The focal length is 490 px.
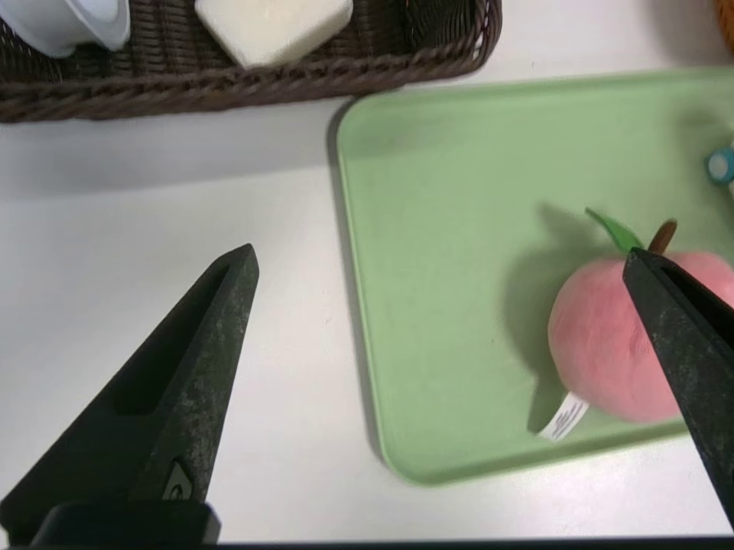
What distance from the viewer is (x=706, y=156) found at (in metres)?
0.364

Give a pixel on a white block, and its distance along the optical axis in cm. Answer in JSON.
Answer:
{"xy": [272, 27], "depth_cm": 31.0}

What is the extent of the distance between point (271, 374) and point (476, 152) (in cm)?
21.4

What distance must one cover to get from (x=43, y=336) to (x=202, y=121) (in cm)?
17.7

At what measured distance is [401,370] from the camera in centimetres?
33.8

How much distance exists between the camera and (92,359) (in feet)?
1.092

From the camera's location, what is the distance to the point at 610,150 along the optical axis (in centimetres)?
36.2

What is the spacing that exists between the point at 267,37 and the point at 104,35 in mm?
89

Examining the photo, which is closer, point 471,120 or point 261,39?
point 261,39

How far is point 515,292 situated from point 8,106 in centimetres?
30.7

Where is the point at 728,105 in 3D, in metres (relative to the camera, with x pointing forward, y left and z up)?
(0.369, -0.288, 0.136)

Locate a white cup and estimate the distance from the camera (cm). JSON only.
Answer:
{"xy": [66, 24], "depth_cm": 27.3}

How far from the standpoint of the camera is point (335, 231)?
0.349m

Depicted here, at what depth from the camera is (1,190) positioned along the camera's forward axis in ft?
1.124

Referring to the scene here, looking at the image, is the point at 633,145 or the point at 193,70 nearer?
the point at 193,70

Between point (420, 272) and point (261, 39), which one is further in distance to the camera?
point (420, 272)

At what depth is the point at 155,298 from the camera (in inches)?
13.35

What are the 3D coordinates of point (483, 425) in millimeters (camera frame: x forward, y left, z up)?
(335, -81, -105)

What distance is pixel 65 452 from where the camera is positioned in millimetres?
71
